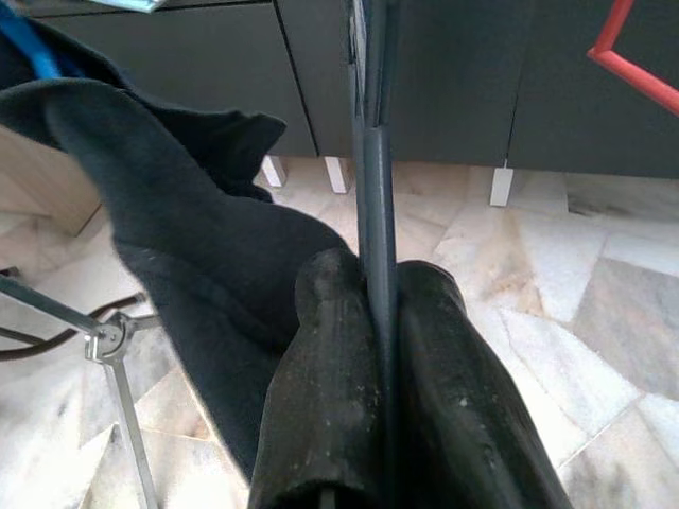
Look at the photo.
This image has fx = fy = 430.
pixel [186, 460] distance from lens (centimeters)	81
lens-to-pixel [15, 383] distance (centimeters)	98
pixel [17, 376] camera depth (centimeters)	99
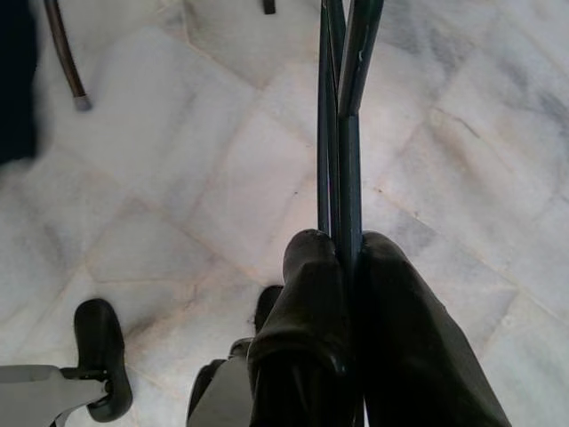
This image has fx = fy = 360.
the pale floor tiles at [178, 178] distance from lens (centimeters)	64
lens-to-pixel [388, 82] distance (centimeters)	68
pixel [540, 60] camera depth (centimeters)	70
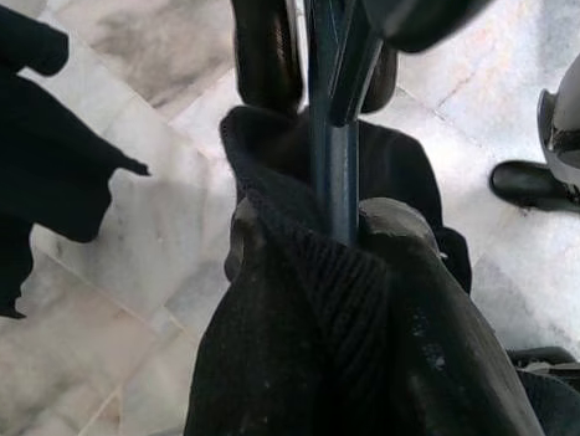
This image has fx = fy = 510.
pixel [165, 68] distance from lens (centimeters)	93
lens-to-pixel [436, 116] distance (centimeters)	79
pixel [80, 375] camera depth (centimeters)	91
